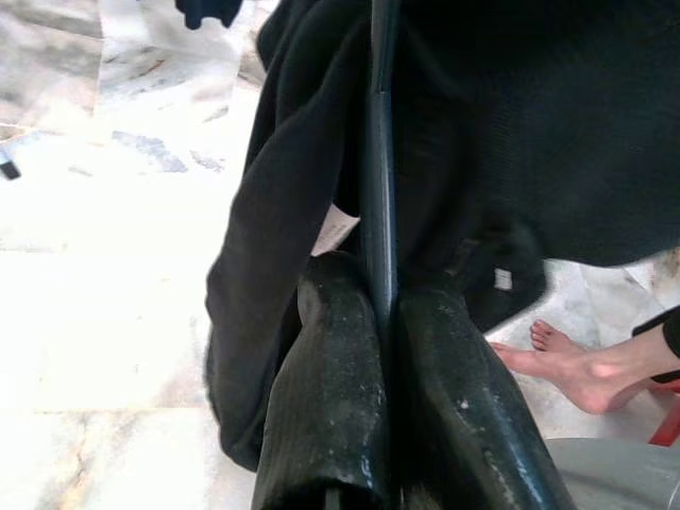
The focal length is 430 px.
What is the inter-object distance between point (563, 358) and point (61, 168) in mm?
1086

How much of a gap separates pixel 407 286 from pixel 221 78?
1.169 meters

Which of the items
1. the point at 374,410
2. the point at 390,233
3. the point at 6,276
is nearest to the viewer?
the point at 374,410

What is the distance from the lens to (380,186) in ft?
0.283

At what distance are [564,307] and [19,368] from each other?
1.151m

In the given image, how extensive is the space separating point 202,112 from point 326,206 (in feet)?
3.392

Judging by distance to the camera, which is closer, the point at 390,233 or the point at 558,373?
the point at 390,233

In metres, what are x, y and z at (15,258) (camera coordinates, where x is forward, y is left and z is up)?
(0.788, 0.608, -0.006)

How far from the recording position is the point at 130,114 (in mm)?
985

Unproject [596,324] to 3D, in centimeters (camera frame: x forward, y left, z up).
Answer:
(107.9, -63.4, -17.5)

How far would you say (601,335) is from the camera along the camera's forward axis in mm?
1068

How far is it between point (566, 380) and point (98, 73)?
1.232 metres

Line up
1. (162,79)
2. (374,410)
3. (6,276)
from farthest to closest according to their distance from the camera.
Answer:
(162,79) > (6,276) > (374,410)

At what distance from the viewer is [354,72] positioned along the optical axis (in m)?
0.101

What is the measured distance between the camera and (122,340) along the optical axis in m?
0.769

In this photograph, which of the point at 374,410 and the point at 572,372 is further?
the point at 572,372

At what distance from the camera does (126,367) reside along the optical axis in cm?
75.2

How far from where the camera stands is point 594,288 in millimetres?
1130

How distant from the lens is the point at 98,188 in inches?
34.96

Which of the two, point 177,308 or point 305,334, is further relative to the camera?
point 177,308

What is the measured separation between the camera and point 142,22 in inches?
44.18

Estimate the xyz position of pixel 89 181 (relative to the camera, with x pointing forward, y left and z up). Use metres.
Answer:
(0.891, 0.532, 0.155)

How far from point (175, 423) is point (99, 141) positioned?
2.050 feet
